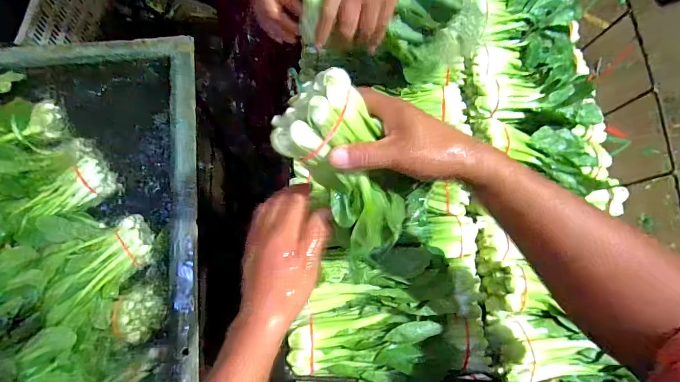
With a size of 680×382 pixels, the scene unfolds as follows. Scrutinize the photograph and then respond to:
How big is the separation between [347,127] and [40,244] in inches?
22.77

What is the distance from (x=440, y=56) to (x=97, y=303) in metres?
0.688

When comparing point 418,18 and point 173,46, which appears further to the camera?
point 173,46

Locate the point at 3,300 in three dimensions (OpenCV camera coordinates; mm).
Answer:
(-515, 168, 545)

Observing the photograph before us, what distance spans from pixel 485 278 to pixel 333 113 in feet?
1.188

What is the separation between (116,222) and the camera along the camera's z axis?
0.605 m

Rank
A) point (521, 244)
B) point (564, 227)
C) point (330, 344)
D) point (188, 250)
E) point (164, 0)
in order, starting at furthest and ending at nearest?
point (164, 0), point (188, 250), point (330, 344), point (521, 244), point (564, 227)

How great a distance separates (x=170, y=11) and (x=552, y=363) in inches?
72.19

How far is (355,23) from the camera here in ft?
1.477

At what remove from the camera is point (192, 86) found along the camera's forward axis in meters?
0.655

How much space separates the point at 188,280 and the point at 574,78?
0.696 m

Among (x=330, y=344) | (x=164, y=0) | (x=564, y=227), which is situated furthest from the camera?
(x=164, y=0)

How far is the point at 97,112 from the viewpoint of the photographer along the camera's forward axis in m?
0.653

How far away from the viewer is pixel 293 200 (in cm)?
38.8

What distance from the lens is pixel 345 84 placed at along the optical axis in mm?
324

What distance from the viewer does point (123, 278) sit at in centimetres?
57.7

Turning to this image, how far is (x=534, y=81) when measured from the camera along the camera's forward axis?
608mm

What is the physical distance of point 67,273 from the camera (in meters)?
0.570

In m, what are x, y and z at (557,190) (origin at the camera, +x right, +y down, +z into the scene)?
(0.193, -0.001, 0.316)

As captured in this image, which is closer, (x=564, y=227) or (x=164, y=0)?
(x=564, y=227)

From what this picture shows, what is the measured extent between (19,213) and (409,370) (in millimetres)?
653

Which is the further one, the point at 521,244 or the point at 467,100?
the point at 467,100

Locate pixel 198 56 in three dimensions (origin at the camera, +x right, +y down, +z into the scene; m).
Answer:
(-0.681, -0.651, 1.718)
